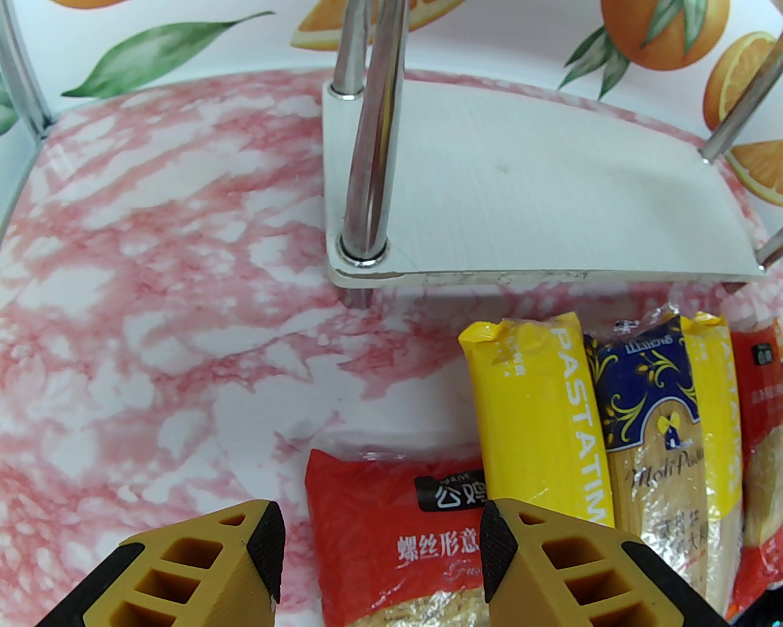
For 'the gripper does not have the yellow pack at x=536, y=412 on its ___ side' to be accurate in the camera view, which word goes in the blank, left or right?

Left

After a horizontal flip (left swapped with right), which half of the image would the yellow pack be in, right or left?

Left

